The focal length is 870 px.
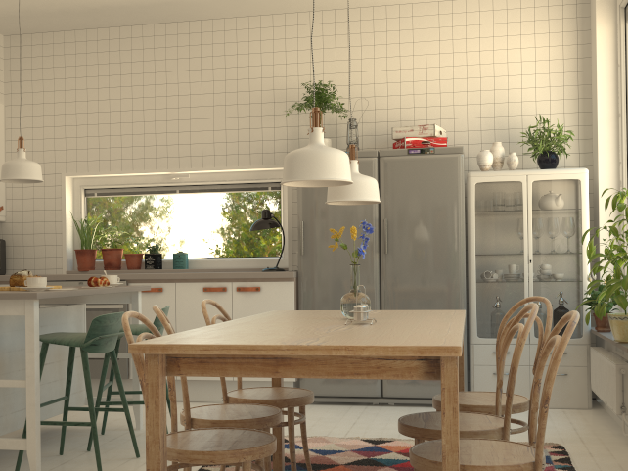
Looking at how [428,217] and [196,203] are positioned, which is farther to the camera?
[196,203]

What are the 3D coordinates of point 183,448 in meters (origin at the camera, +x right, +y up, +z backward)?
(-0.39, -0.64, -2.59)

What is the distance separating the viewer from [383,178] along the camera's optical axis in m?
5.98

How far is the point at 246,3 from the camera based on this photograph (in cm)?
640

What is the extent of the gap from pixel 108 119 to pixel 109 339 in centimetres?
317

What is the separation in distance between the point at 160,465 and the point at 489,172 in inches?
158

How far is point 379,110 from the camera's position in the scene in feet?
21.4

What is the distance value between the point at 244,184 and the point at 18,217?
6.20 feet

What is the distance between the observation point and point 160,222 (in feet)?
22.9

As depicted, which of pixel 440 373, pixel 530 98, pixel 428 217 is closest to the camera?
pixel 440 373

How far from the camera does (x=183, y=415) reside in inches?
125

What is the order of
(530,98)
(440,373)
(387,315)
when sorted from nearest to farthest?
(440,373), (387,315), (530,98)

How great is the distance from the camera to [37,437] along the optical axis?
3.89m

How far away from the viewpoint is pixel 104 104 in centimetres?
691

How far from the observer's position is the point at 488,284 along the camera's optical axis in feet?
19.3

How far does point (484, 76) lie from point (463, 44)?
29 centimetres

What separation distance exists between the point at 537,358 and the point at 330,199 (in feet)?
3.42

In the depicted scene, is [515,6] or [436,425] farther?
[515,6]

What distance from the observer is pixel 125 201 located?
704cm

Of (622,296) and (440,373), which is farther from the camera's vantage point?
(622,296)

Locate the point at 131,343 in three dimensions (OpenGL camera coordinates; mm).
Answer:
(-553, -326, -2602)

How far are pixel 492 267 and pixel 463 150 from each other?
81cm

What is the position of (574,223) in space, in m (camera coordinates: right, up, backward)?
(1.72, 0.08, -5.81)
